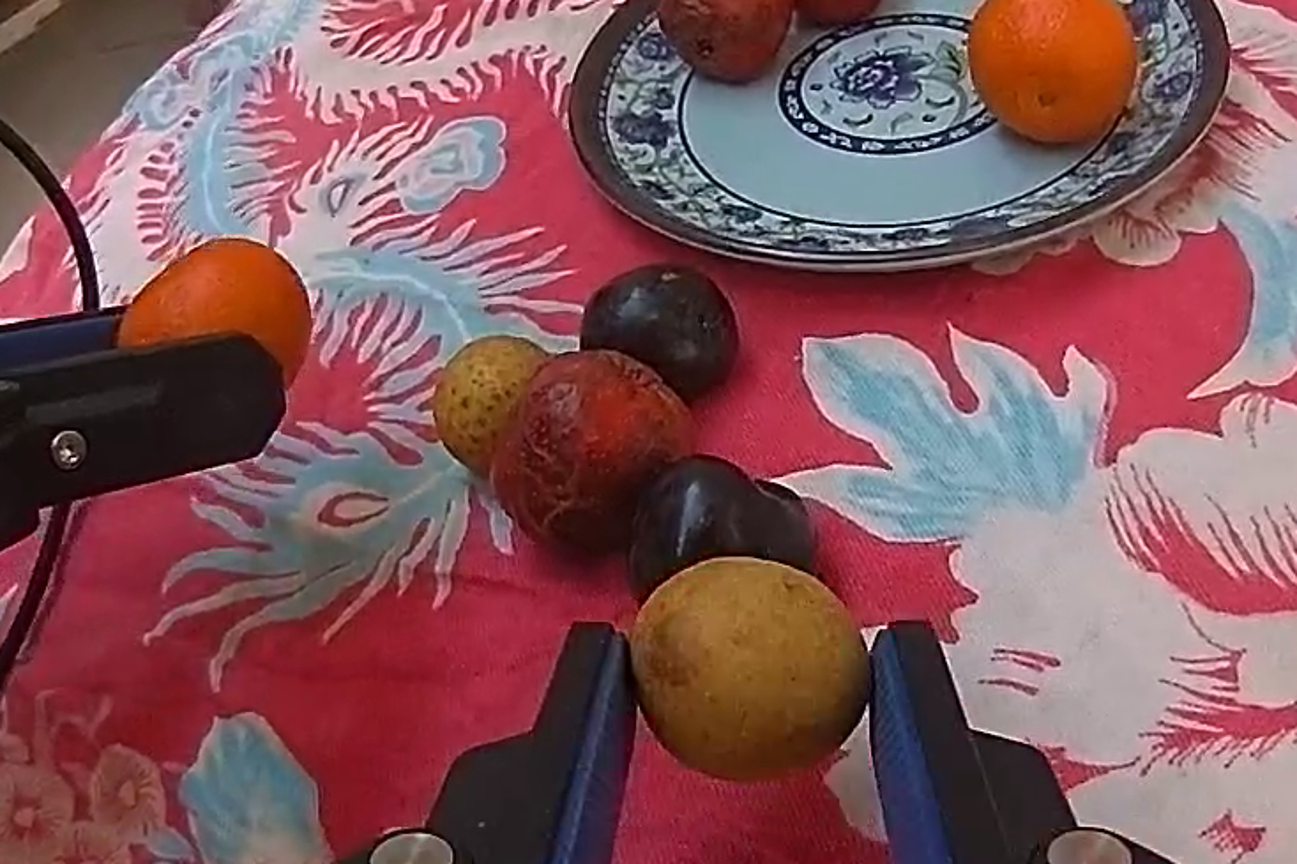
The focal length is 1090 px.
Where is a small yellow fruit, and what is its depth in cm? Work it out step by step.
Position in the image: (750, 658)
Edges: (732, 557), (769, 778)
Size in pixels = √((769 − 732)² + (778 − 557)²) = 224 px
Real size ≈ 2.5 cm
Depth = focal length × real size ÷ size in pixels = 1090 × 2.5 ÷ 224 = 12.2 cm
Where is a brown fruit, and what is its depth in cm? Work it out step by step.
Position in the image: (592, 426)
Edges: (527, 529), (645, 368)
Size in pixels = √((645 − 527)² + (529 − 368)²) = 200 px
Real size ≈ 3.1 cm
Depth = focal length × real size ÷ size in pixels = 1090 × 3.1 ÷ 200 = 16.9 cm
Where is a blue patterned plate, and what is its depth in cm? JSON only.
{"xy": [866, 156], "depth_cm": 22.6}
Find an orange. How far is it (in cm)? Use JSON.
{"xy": [1054, 52], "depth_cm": 19.6}
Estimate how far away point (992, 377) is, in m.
0.184
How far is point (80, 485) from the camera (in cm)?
12.1
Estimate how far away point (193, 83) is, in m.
0.327
